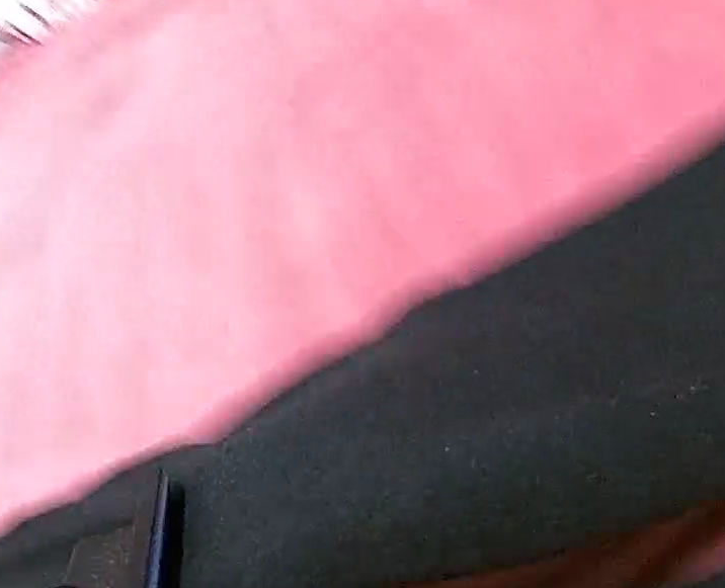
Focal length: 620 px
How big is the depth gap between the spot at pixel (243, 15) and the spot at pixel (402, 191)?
29.2 cm
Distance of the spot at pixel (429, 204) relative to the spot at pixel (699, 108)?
16.1 cm
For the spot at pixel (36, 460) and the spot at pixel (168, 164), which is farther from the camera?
the spot at pixel (168, 164)
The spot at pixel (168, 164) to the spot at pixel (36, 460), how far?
25.3 cm
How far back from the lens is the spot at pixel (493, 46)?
39.2 cm
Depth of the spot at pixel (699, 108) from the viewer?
28.8 cm
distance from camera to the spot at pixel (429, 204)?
31.9 cm
